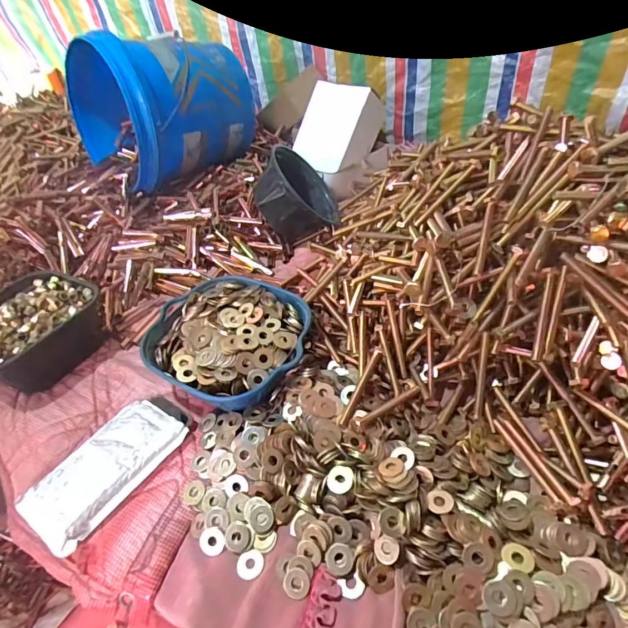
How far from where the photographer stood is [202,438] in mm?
497

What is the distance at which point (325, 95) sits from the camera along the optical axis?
823mm

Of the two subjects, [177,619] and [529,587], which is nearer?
[529,587]

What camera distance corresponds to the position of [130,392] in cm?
54.9

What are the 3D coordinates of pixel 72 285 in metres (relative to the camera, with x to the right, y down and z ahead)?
(-0.351, -0.041, 0.616)

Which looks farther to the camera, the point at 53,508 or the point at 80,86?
the point at 80,86

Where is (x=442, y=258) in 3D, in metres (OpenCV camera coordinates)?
(0.141, -0.061, 0.466)

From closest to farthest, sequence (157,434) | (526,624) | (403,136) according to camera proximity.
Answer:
(526,624), (157,434), (403,136)

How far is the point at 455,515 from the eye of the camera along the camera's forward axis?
0.381 m

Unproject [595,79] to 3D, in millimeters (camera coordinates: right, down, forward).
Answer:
(518, -431, 779)

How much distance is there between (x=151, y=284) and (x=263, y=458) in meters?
0.382

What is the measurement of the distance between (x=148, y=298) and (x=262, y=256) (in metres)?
0.201

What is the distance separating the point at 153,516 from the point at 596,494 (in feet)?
1.422

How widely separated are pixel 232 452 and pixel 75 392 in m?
0.243

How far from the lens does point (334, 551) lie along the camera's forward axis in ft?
1.284

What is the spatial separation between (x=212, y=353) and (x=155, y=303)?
0.763ft

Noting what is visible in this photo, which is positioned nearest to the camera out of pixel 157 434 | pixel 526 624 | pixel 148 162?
pixel 526 624

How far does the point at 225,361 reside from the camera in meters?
0.485

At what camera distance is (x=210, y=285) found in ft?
1.982

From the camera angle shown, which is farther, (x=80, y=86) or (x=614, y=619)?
(x=80, y=86)

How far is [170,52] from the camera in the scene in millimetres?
754

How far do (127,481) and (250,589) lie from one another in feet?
0.555

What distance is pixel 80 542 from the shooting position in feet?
1.359
